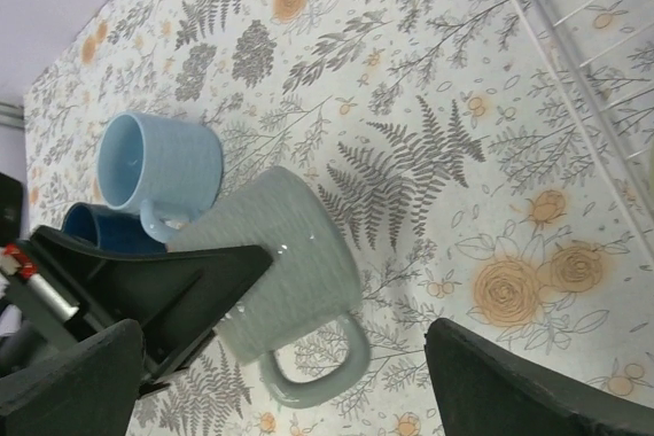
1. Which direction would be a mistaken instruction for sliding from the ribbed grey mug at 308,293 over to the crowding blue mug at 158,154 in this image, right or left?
right
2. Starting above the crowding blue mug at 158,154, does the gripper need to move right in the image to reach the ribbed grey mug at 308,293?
yes
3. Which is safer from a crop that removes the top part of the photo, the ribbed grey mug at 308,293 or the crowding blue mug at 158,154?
the ribbed grey mug
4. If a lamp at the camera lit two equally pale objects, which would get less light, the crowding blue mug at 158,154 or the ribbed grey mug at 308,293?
the crowding blue mug
